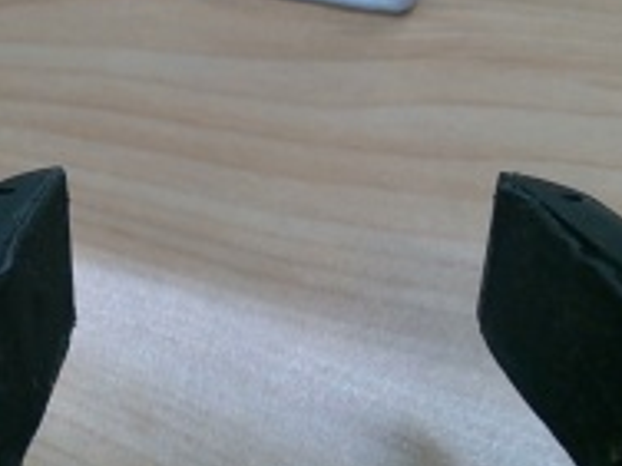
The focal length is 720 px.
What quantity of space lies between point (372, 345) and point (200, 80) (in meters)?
0.078

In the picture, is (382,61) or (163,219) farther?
(382,61)

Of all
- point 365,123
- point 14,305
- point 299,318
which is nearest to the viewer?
point 14,305

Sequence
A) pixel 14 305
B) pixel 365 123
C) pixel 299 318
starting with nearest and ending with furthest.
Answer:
1. pixel 14 305
2. pixel 299 318
3. pixel 365 123

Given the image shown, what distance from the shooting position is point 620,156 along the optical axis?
0.164 metres

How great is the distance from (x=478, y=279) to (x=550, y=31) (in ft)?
0.258

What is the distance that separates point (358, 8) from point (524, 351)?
11.8cm

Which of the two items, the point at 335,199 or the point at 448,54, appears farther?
the point at 448,54

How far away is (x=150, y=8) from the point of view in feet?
0.613

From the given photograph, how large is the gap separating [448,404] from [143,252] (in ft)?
0.210

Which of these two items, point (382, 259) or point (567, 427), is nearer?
point (567, 427)

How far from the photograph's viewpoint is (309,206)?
0.152m

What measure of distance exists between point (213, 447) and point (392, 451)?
0.097 ft

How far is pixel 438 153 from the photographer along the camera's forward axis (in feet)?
0.530

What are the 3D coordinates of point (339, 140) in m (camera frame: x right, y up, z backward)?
(0.006, 0.021, -0.162)

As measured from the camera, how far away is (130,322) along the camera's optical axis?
0.134 metres

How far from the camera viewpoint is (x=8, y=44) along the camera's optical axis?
176mm

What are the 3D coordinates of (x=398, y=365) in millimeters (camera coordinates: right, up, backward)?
(15, -23, -133)

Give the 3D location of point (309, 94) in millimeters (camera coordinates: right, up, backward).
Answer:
(-1, 33, -171)

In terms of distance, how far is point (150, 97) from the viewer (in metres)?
0.167

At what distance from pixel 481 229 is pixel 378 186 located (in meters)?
0.022

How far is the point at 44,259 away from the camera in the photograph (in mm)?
86

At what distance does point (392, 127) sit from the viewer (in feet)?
0.542
